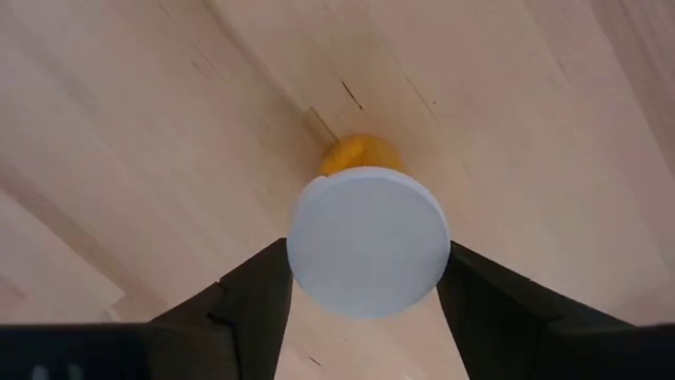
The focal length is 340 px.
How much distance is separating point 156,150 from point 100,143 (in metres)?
0.026

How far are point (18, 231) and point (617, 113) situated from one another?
0.936 ft

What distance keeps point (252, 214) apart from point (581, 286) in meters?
0.169

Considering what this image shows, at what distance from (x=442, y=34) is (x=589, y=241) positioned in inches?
4.72

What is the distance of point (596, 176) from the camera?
0.150m

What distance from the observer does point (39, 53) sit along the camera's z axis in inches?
5.55

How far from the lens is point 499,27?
13.0 centimetres

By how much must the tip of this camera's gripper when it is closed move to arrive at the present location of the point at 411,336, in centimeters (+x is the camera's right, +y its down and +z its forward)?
(3.2, 6.0, 7.8)

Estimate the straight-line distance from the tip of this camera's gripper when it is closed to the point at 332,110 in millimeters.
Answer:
65

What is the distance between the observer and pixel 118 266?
7.00 inches

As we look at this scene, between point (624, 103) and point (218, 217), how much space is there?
0.183 meters

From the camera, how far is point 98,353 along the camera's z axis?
3.5cm

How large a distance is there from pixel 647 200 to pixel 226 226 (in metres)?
0.195

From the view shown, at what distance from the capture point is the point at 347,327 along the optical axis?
0.612 ft

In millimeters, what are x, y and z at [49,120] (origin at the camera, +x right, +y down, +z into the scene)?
(-127, -32, 151)

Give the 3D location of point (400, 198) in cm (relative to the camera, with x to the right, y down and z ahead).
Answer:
(1.7, 0.1, 8.6)

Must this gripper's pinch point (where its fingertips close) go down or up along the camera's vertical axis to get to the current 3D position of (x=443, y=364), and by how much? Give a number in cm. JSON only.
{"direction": "down", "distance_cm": 7.9}

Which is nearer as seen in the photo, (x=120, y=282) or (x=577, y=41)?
(x=577, y=41)

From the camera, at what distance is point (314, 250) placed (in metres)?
0.091

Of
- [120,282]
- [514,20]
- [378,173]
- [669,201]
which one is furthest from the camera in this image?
[120,282]

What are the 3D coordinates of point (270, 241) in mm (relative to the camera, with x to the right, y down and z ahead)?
(-31, 24, 169)

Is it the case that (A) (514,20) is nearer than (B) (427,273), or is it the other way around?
(B) (427,273)

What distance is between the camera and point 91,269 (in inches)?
7.07

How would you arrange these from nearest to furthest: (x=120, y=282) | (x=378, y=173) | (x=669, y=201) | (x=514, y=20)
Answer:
1. (x=378, y=173)
2. (x=514, y=20)
3. (x=669, y=201)
4. (x=120, y=282)

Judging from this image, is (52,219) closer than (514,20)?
No

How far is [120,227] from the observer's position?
169mm

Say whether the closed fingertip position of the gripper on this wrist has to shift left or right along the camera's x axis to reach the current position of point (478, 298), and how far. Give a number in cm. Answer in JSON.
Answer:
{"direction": "right", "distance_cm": 2.3}
